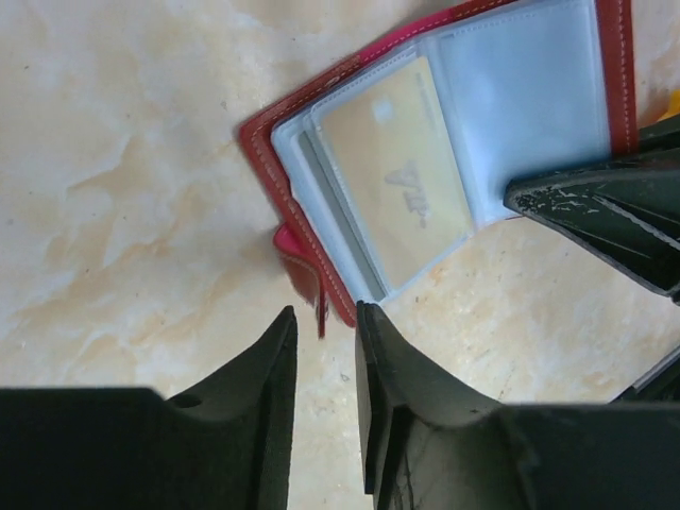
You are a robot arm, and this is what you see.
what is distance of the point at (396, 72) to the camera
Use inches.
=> I'd say 7.3 in.
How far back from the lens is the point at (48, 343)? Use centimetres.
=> I'd say 15.5 cm.
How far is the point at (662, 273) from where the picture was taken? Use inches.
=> 7.8 in, roughly.
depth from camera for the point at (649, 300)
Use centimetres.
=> Estimated at 37.3 cm.
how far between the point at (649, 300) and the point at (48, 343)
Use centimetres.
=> roughly 41.4 cm
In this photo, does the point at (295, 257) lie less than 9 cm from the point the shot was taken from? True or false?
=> False.
